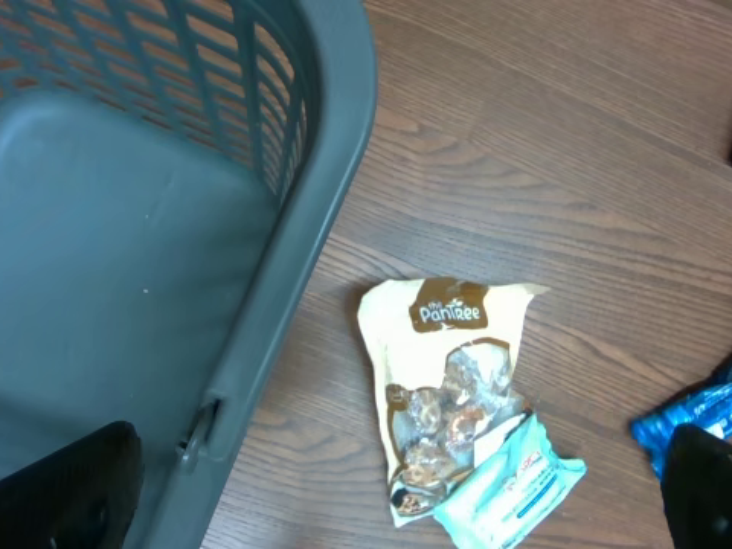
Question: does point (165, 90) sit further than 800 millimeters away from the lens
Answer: no

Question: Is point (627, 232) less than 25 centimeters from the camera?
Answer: no

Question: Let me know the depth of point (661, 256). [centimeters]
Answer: About 46.5 centimeters from the camera.

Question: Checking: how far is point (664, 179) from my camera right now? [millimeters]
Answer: Its depth is about 470 millimeters.

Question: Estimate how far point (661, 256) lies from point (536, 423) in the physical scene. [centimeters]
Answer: Somewhere around 20.9 centimeters.

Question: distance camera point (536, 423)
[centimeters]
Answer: 41.6 centimeters, roughly.

